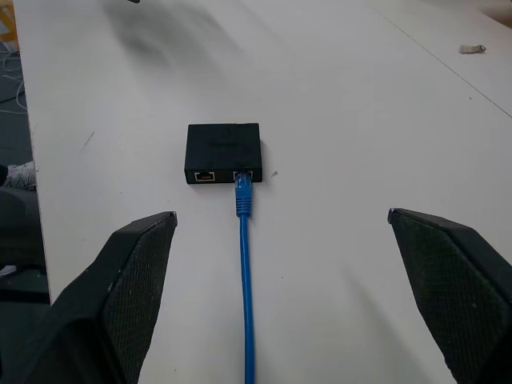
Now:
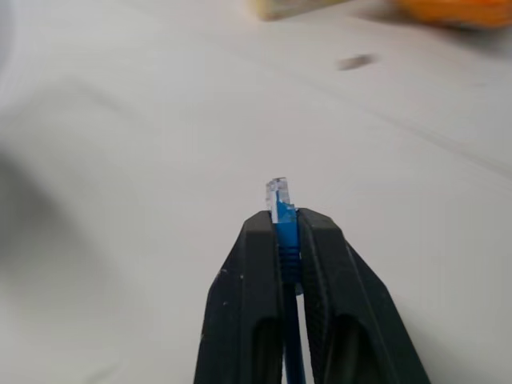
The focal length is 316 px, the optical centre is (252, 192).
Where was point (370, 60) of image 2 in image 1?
[483, 51]
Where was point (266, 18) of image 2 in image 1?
out of view
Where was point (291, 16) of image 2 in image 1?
out of view
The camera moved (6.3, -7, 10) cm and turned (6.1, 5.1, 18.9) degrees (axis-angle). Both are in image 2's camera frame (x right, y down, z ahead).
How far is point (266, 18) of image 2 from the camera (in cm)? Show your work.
Same point in image 1: out of view, so can't triangulate
Depth by eye ≈ 36.9 cm
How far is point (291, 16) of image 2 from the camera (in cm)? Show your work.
Same point in image 1: out of view, so can't triangulate
Depth by eye ≈ 36.2 cm
